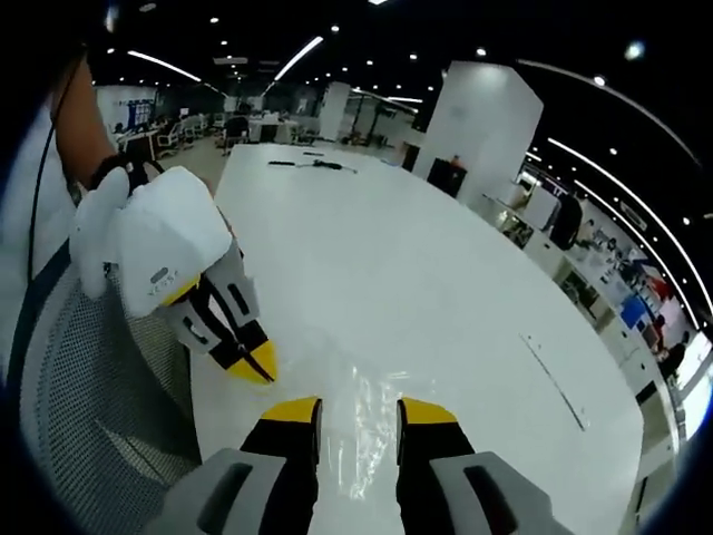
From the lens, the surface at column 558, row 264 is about 157.5 centimeters away.
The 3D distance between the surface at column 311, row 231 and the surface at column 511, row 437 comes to 53.7 centimeters.
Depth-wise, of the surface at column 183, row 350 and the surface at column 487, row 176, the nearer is the surface at column 183, row 350.
